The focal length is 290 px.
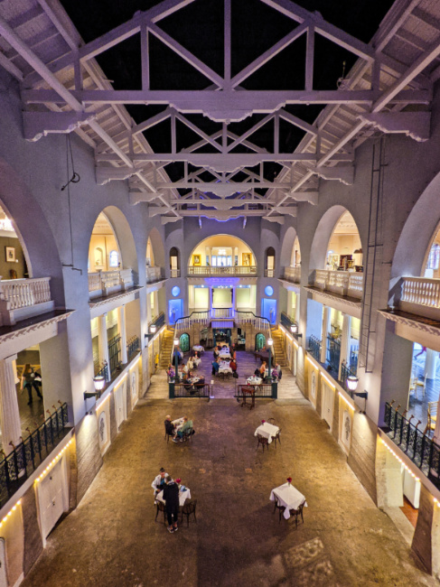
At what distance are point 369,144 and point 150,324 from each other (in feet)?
48.3

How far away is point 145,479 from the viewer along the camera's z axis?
9.55 m

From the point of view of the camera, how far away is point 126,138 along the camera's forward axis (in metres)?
9.70

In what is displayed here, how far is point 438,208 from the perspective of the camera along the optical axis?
23.4ft

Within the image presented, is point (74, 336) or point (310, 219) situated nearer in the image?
point (74, 336)

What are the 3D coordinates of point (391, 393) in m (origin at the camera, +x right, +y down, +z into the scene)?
(4.76, 2.77, 8.17)

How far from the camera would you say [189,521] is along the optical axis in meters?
7.97

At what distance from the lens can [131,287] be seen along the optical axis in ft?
46.5

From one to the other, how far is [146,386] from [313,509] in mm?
10654

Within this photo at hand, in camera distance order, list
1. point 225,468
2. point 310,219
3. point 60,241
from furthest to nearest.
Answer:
point 310,219 → point 225,468 → point 60,241

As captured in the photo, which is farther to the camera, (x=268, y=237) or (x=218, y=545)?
(x=268, y=237)

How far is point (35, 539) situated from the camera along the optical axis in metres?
6.86

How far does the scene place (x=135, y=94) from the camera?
18.3ft

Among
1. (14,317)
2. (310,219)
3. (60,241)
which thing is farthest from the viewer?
(310,219)

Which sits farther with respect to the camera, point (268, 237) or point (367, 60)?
point (268, 237)

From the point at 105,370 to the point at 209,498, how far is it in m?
5.42

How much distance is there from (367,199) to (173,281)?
54.3 feet

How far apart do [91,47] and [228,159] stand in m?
4.35

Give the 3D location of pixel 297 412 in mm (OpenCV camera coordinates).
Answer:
(3718, 5684, 14102)

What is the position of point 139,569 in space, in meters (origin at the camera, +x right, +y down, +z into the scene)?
(-1.84, 6.30, 6.73)

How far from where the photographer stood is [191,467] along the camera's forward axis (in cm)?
1009

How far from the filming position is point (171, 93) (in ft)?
18.5

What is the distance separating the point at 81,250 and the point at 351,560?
34.9 feet
